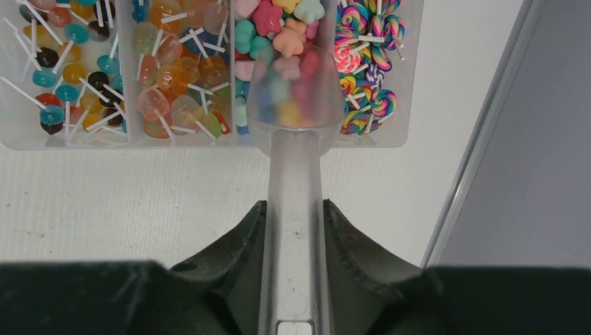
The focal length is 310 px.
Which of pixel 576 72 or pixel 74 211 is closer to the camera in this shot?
pixel 74 211

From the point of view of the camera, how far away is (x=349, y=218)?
335mm

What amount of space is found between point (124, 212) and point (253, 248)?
233 mm

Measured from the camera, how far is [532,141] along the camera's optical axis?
35.3 centimetres

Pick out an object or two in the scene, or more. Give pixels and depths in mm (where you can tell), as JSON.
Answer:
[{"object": "clear four-part tray", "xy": [130, 141]}, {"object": "clear plastic scoop", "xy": [293, 89]}, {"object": "candies", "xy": [184, 76], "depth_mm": 229}, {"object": "metal frame post", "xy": [480, 139], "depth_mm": 360}]

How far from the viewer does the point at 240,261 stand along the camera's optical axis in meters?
0.078

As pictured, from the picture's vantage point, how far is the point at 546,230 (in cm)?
32.3

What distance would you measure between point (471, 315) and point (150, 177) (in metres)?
0.283

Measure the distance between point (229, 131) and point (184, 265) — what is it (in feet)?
0.605

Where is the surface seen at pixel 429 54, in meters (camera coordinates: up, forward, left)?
(0.113, 0.307, -0.134)

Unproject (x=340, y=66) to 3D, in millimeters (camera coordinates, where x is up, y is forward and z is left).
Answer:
(79, 240, -35)

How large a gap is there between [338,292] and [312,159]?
0.245ft

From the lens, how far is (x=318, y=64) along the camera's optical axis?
0.580 feet

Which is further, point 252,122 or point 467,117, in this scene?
point 467,117

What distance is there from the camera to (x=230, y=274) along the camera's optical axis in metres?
0.066

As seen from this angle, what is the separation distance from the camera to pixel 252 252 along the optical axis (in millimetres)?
87

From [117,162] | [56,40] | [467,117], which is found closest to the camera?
[56,40]

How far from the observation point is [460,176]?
364 mm
